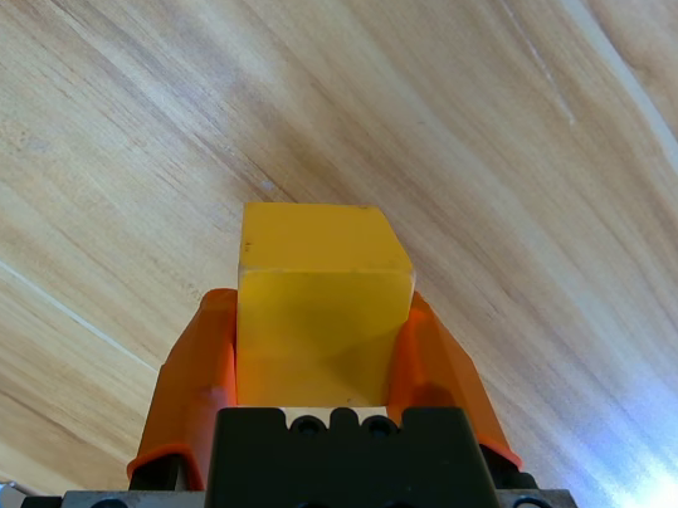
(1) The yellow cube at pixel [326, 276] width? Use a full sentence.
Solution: The yellow cube at pixel [326, 276] measures 41 millimeters across.
